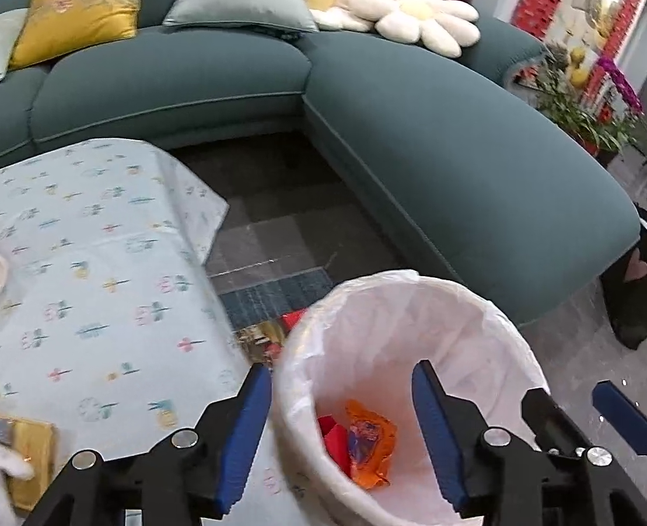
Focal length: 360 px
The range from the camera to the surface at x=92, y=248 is 25.3 cm.
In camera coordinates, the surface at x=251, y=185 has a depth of 105.0 cm.
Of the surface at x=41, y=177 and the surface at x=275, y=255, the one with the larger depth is the surface at x=275, y=255.
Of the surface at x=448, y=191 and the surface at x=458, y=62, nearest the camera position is the surface at x=448, y=191.
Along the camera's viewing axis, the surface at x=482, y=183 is 53.5 cm out.
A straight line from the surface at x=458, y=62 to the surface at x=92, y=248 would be 135.9 cm long.
